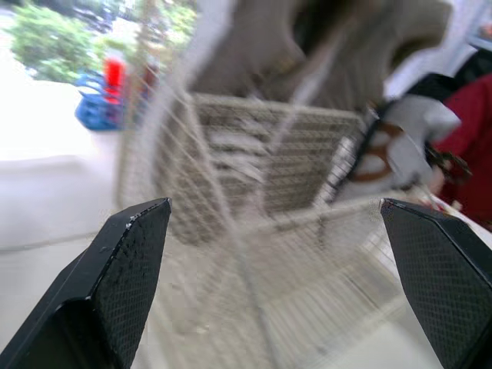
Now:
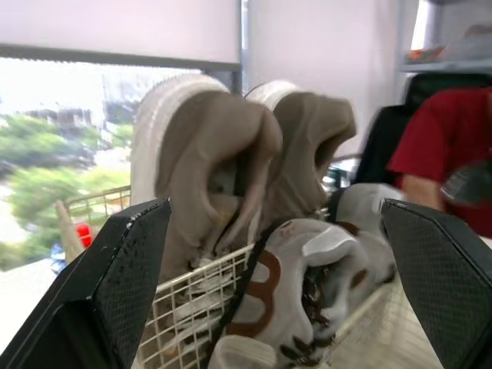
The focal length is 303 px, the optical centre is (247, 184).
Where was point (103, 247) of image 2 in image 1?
on the gripper
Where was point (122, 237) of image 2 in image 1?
on the gripper
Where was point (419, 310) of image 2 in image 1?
on the gripper
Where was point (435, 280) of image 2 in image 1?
on the gripper
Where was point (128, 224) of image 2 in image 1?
on the gripper
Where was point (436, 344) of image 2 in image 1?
on the gripper
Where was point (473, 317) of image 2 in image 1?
on the gripper
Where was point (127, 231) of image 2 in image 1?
on the gripper
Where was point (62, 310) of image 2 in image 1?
on the gripper
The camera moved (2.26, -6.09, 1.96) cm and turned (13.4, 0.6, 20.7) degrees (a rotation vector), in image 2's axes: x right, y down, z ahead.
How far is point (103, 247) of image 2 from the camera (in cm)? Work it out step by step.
Match in image 1: it moves with the camera, so can't triangulate
Depth by eye ~ 6.7 cm
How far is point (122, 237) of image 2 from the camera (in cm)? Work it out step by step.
Match in image 1: it moves with the camera, so can't triangulate
Depth by eye ~ 6.9 cm
